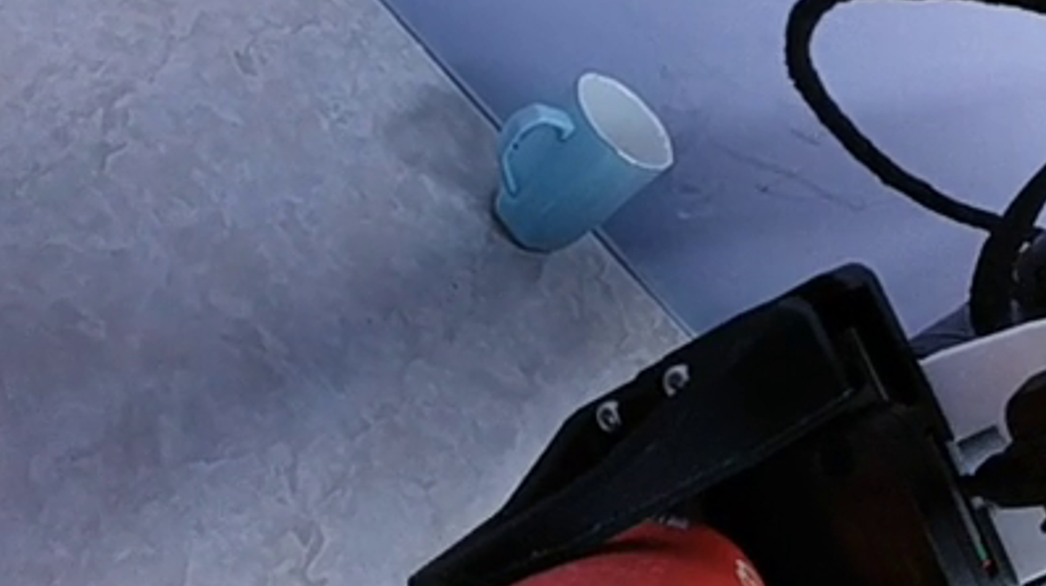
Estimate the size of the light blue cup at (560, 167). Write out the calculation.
Real size: about 12.4 cm
Edges: (496, 202), (655, 116)
Size in the image = sqrt((655 - 496)^2 + (202 - 116)^2) = 181 px
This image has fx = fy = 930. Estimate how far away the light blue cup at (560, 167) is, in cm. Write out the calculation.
Distance = focal length * real size / size in the image = 930 * 12.4 / 181 = 63.7 cm
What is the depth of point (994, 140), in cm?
65.9
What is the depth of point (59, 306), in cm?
36.9
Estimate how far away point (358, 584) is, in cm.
39.4
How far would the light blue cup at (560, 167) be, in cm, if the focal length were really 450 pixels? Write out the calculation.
Distance = focal length * real size / size in the image = 450 * 12.4 / 181 = 30.8 cm
